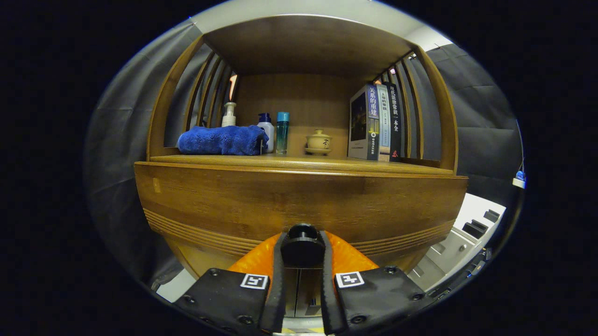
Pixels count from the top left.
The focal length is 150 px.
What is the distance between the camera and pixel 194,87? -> about 0.249 metres
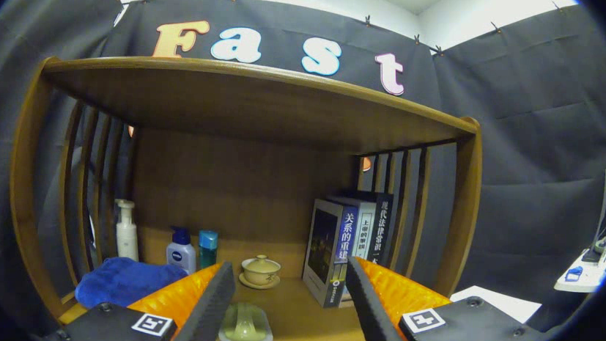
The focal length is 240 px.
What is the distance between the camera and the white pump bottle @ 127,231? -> about 0.376 metres
